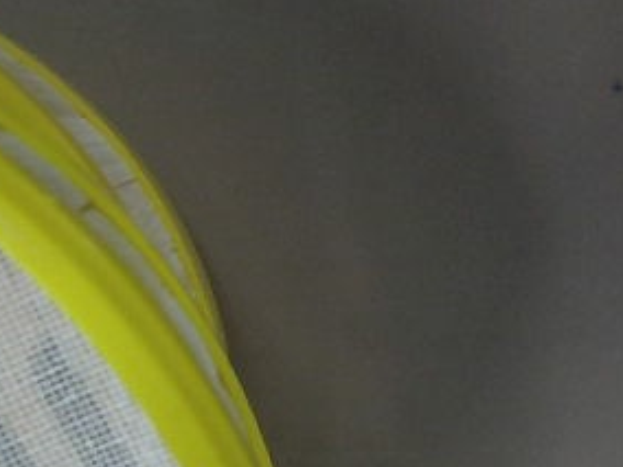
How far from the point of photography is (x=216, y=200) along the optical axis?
24.4 centimetres

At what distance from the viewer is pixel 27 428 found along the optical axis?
0.156 meters

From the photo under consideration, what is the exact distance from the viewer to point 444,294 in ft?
0.811

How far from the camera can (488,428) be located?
0.822 ft

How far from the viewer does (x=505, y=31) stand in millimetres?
242

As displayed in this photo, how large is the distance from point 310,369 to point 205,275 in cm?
3.5

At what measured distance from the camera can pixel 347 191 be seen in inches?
9.61

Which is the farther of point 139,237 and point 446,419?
point 446,419

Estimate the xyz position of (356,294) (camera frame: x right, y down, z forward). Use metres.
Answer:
(0.011, 0.015, 0.247)

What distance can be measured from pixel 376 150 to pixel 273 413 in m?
0.068

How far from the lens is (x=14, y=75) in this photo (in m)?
0.164

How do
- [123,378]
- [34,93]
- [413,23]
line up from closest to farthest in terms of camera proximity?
[123,378], [34,93], [413,23]

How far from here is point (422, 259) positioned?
0.808 ft

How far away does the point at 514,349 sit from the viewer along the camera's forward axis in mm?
249

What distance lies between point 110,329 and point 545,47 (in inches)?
6.09

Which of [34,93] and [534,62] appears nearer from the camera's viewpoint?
[34,93]

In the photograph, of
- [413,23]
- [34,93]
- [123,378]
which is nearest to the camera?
[123,378]

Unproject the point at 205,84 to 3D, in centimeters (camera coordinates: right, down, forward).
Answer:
(-2.5, -3.4, 24.1)

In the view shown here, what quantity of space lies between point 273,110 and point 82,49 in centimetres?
4.7

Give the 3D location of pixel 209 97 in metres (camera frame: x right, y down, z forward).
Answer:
(-0.024, -0.032, 0.241)

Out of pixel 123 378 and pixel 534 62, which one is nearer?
pixel 123 378

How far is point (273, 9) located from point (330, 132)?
0.100 feet

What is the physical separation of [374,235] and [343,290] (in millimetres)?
15
